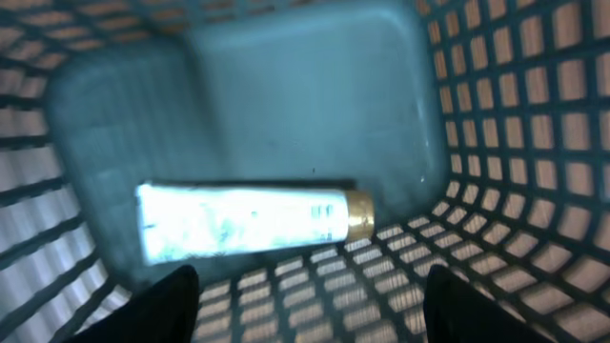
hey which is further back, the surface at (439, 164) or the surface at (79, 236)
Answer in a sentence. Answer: The surface at (439, 164) sits farther back.
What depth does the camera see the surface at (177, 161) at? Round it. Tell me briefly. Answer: 11 inches or so.
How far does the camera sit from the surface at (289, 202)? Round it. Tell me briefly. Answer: Somewhere near 11 inches.
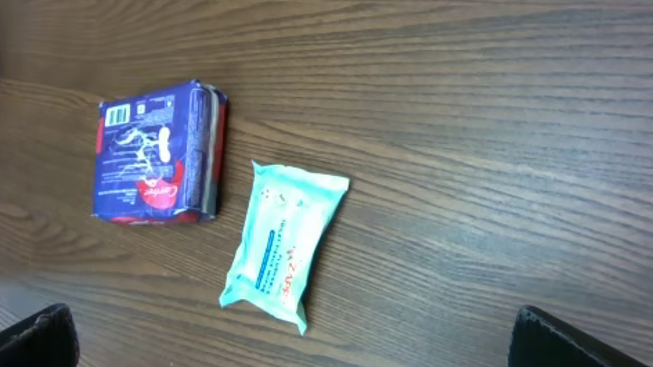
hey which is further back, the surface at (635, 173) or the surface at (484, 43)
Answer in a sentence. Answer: The surface at (484, 43) sits farther back.
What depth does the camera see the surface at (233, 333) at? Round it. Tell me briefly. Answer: 16 inches or so.
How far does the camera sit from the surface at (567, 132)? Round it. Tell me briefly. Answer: Somewhere near 13 inches.
